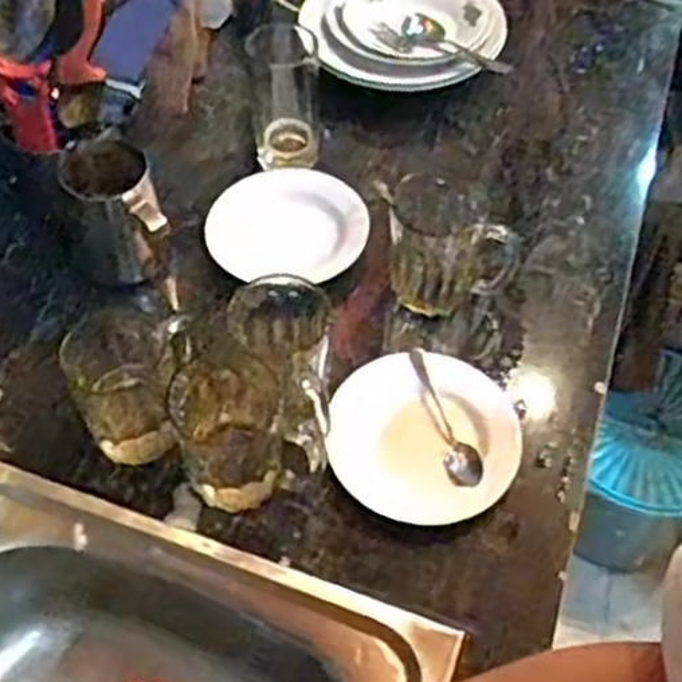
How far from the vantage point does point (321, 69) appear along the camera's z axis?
92.7 centimetres

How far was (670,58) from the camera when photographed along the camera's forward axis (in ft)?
3.498

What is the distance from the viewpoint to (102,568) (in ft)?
2.293

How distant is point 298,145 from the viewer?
0.937 meters

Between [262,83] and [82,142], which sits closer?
[82,142]

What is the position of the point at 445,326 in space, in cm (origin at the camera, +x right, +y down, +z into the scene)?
(9.2, -1.4, 83.0)

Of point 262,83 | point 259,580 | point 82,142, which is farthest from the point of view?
point 262,83

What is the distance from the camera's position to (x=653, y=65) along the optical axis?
3.450 ft

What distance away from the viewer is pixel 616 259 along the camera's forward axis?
86.4cm

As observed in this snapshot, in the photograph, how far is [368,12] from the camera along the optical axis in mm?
1024

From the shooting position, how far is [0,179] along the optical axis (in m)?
0.788

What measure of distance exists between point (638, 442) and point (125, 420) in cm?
100.3

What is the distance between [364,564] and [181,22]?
0.476 meters

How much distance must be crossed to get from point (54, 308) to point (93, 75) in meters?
0.209

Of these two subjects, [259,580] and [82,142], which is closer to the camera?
[259,580]

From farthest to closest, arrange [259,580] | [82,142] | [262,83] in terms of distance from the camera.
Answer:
[262,83]
[82,142]
[259,580]

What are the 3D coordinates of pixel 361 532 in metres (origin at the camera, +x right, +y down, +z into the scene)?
(0.015, 0.139, 0.702)

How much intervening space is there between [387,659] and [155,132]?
0.489 metres

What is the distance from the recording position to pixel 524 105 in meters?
0.985

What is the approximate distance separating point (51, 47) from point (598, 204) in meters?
0.543

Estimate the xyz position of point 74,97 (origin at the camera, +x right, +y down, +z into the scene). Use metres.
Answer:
(-0.227, -0.208, 0.769)

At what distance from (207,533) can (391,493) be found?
13.9cm
